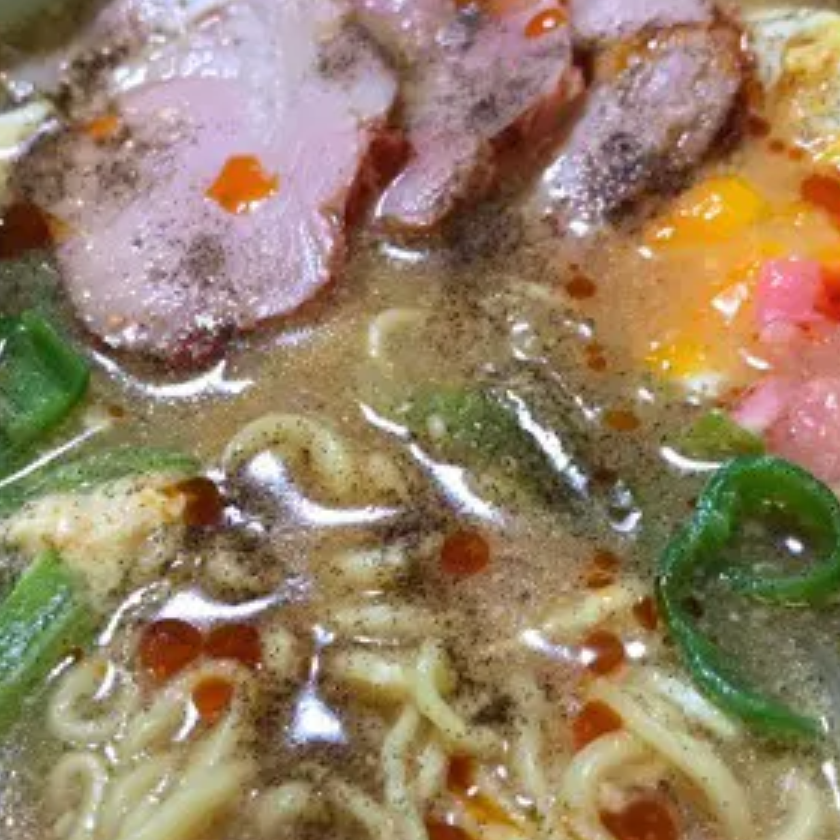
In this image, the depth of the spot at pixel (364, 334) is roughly 302 millimetres.
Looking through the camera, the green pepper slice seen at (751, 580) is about 277 millimetres away.
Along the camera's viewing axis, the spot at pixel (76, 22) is 338 millimetres out.
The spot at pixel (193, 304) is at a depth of 301 millimetres.
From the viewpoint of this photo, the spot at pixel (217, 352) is 300 millimetres away.
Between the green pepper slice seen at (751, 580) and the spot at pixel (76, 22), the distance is 117 millimetres.
